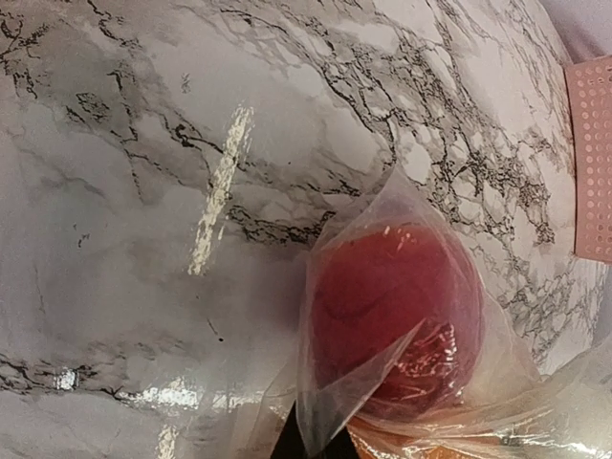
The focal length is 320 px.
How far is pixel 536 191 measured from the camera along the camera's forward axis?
0.25 m

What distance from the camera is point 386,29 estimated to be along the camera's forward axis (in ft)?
0.49

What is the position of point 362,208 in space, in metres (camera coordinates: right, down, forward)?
(0.024, -0.012, 0.148)

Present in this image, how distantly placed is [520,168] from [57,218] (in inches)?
12.10

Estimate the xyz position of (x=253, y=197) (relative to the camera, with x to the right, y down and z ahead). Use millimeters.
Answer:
(-22, -15, 122)

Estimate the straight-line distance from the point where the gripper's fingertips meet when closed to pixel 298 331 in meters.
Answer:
0.05

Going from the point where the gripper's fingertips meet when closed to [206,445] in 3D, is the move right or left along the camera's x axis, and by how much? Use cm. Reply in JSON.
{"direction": "left", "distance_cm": 4.9}

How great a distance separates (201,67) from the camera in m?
0.11

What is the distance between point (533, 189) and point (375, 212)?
20.5 centimetres

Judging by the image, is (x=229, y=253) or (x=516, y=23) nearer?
(x=229, y=253)

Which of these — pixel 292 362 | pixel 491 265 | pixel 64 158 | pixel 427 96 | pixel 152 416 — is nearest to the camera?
pixel 64 158

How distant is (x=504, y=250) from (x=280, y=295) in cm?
19.0

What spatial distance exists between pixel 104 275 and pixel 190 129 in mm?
61

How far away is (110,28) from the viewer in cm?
8.6

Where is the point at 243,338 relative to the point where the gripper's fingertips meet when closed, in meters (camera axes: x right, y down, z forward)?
(-0.029, -0.011, 0.032)

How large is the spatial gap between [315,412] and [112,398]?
0.272 feet

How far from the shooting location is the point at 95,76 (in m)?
0.09

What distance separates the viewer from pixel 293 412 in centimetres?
7.7

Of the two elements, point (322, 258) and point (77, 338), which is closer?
point (77, 338)

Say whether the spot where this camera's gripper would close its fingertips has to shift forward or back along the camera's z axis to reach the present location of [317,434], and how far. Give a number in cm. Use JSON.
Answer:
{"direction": "back", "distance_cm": 2.4}

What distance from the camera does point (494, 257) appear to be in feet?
0.71

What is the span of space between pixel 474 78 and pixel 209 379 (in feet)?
0.80

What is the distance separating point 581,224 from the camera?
33.1 centimetres

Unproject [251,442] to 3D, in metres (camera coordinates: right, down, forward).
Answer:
(-0.029, 0.098, 0.130)

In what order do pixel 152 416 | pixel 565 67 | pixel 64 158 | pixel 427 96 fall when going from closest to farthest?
pixel 64 158
pixel 152 416
pixel 427 96
pixel 565 67

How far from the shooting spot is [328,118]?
136mm

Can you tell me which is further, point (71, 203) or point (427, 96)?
point (427, 96)
